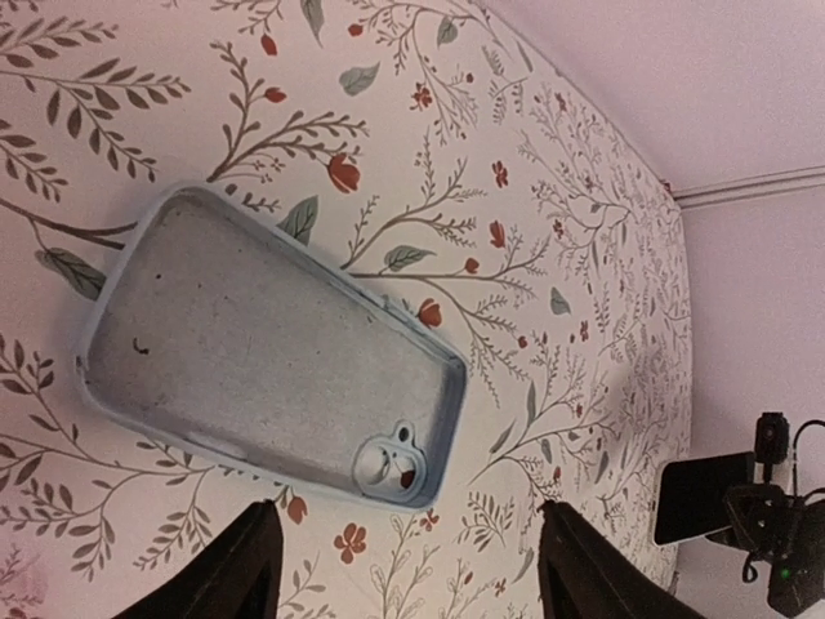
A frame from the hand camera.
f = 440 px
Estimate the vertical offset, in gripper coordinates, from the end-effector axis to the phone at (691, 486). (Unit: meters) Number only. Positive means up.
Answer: -0.171
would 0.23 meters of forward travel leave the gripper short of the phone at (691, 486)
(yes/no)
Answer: No.
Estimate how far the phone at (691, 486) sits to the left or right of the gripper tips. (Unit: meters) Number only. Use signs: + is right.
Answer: 0.230
